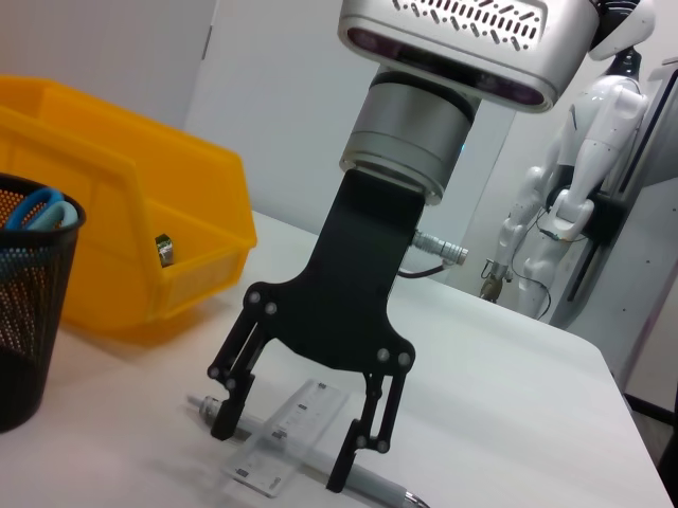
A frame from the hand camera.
In terms of distance to the camera, which is greater: the ruler located at (287, 434) or point (564, 466)?
point (564, 466)
Is the silver pen located at (371, 482) farther from the camera than point (379, 104)? True or false?
true
Of point (371, 490) and point (545, 423), which sits deeper in the scene?
point (545, 423)
Checking: how far is point (344, 94) from my camera right now? A rough figure will do.
approximately 806 mm
Let me know the depth of point (448, 461). A rough figure will do.
approximately 414 mm
how far away is point (535, 55) from the camera in this shot
A rough figure will do.
approximately 232 mm
How much is the distance from the ruler located at (287, 434) to point (535, 55)? A rough figure will do.
approximately 250 mm
I need the actual distance from point (371, 490) to the silver pen located at (371, 482), not the on-screen one. A rough figure will do.
approximately 4 mm
